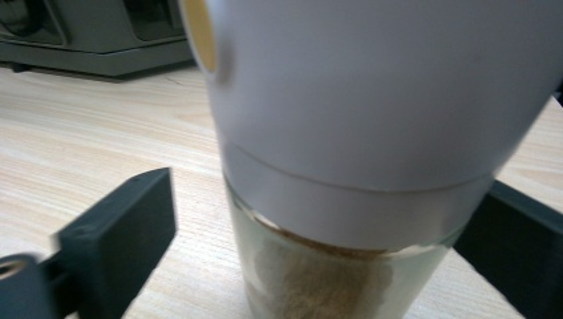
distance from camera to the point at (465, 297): 13.1 centimeters
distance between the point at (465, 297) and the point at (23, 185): 26.1 centimeters
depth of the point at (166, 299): 12.6 centimeters
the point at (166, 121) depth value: 24.7 centimeters
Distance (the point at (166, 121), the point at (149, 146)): 3.7 centimeters
